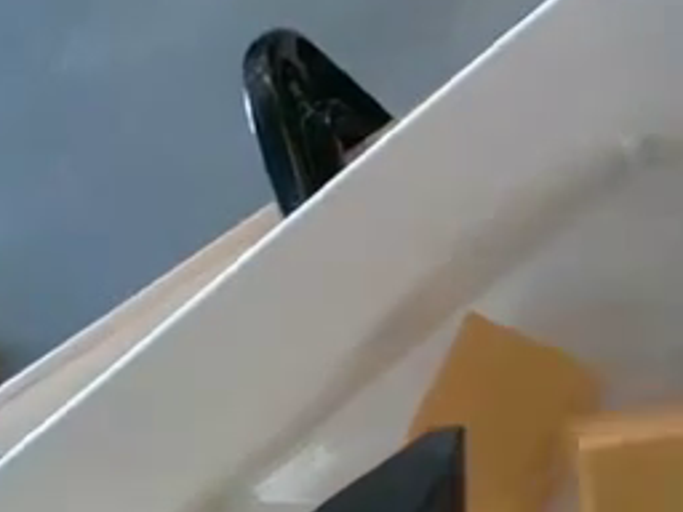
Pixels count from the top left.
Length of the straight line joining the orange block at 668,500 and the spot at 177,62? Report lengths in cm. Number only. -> 132.6
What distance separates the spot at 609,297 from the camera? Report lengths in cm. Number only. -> 20.7
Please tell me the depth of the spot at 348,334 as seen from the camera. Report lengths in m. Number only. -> 0.215
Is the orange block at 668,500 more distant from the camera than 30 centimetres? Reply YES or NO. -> NO.
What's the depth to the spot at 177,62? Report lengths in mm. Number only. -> 1410
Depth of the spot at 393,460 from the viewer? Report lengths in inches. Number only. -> 3.7
